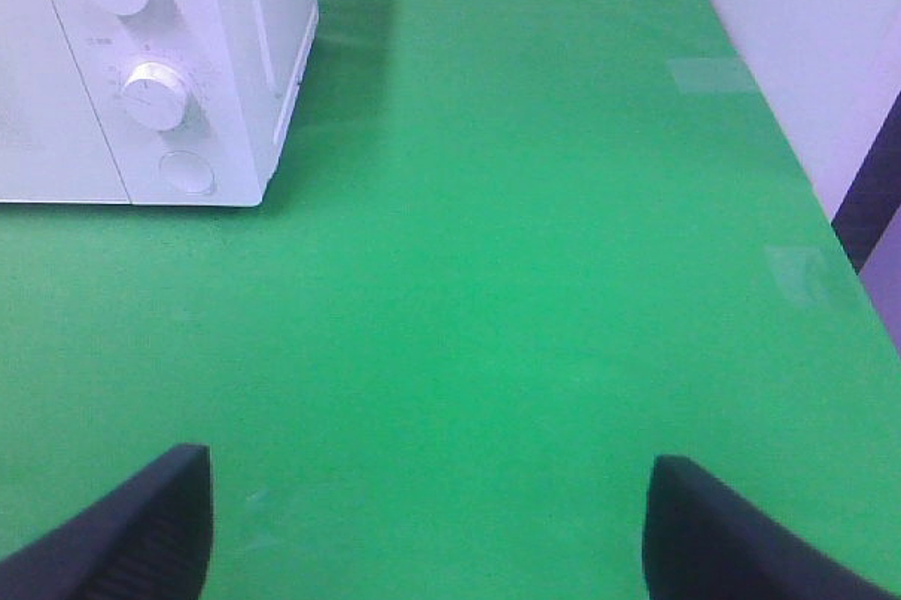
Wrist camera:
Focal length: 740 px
**How is the larger power knob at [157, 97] positioned relative to the gripper's fingertips? Answer with x, y, z in centimeters, where the camera axes are x right, y down, z forward.**
(-16.8, -15.7, 32.9)

**x, y, z in centimeters of the round button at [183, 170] relative to the camera (x right, y down, z forward)?**
(-17.1, -9.3, 50.7)

